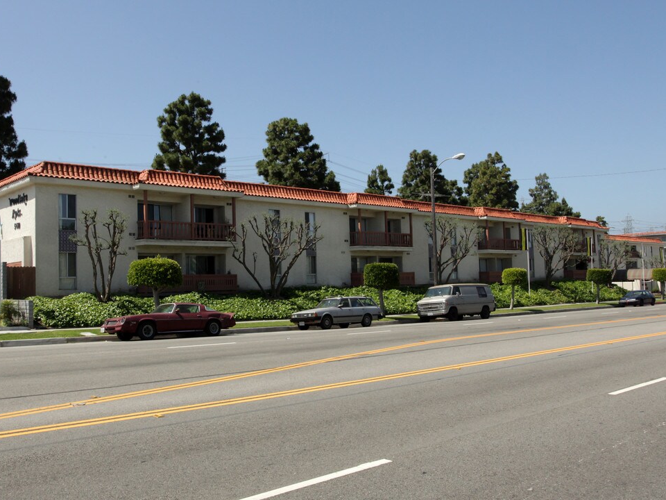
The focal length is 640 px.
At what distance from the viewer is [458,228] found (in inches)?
2009

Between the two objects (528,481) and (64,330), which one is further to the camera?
(64,330)

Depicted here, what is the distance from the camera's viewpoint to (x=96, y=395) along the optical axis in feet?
31.7

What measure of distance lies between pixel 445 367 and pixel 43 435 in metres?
8.12

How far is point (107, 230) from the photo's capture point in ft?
104

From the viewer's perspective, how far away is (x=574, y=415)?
334 inches

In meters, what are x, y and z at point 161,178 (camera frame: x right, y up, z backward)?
(-9.11, 3.82, -33.62)

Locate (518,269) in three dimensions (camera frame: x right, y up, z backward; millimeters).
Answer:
(12066, -1288, -42076)

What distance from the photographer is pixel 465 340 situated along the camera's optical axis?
19.1 m

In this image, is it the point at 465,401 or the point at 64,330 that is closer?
the point at 465,401

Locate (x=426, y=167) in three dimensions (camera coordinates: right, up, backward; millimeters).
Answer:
(11011, 9725, -75968)

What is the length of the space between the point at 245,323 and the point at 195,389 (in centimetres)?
1956

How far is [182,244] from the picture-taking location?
1309 inches

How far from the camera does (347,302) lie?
29.3 m

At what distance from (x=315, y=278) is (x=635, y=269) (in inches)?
1818

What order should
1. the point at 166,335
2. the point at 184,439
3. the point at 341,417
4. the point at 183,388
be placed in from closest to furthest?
the point at 184,439 → the point at 341,417 → the point at 183,388 → the point at 166,335

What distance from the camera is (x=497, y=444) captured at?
274 inches

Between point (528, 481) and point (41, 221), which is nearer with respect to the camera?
point (528, 481)

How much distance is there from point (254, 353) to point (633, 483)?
36.8ft

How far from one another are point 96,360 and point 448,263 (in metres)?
36.9

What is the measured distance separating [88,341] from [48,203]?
10741 millimetres

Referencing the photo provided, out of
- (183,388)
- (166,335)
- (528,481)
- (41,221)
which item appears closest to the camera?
(528,481)

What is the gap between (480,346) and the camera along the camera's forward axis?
17149mm
